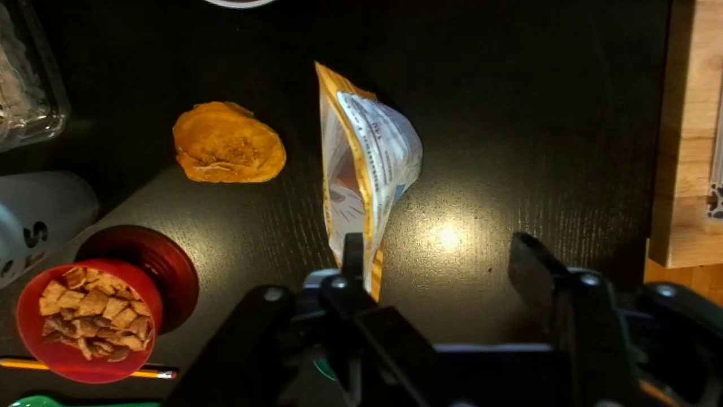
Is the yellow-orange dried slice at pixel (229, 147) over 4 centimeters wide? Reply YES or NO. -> YES
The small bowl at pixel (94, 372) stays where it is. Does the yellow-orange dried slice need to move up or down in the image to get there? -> down
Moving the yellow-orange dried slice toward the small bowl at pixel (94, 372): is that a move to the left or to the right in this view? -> left
